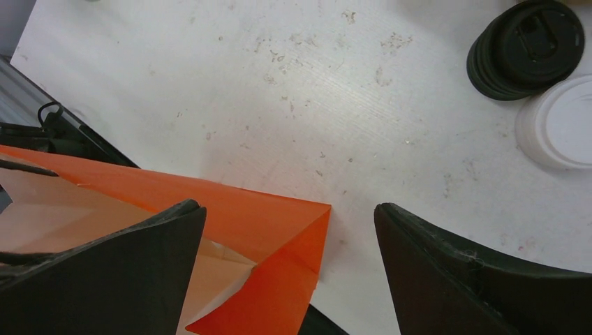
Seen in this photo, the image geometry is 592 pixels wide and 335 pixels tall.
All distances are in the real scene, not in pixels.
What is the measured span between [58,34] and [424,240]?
2.227 ft

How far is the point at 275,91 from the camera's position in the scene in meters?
0.424

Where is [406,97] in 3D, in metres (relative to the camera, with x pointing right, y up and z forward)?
(0.141, 0.087, 0.378)

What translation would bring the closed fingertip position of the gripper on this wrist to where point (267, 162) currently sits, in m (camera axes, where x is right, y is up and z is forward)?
(-0.035, 0.025, 0.279)

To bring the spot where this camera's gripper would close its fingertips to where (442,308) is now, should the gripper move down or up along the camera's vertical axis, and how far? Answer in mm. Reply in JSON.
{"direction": "down", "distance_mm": 20}

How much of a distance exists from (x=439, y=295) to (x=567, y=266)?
1.239ft

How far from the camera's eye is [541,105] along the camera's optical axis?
29.6cm

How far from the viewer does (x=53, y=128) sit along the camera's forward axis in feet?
1.696

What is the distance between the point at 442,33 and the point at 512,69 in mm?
107

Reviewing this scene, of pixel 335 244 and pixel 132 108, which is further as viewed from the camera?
pixel 132 108

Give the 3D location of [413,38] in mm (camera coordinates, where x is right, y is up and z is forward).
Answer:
(149, 160, 375)

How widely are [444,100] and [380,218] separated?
292 millimetres

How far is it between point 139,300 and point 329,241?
339 millimetres

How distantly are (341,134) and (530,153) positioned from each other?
0.213 m

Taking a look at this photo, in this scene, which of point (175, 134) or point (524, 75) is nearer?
point (524, 75)

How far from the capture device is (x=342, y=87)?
0.399 metres

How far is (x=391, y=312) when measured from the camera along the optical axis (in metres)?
0.388

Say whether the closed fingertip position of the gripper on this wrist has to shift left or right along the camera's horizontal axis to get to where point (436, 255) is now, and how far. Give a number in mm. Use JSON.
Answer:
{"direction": "right", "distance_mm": 43}

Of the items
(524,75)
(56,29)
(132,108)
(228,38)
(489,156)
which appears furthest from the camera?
(56,29)

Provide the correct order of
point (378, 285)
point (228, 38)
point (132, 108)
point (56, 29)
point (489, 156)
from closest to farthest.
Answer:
point (489, 156), point (378, 285), point (228, 38), point (132, 108), point (56, 29)

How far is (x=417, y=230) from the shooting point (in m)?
0.099

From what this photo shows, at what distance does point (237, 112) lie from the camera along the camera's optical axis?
439 millimetres

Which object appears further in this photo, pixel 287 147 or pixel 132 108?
pixel 132 108

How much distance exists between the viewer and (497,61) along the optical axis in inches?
11.79

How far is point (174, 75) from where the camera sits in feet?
1.528

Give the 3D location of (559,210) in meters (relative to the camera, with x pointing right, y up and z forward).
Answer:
(0.300, -0.049, 0.338)

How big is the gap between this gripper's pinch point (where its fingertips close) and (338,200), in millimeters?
262
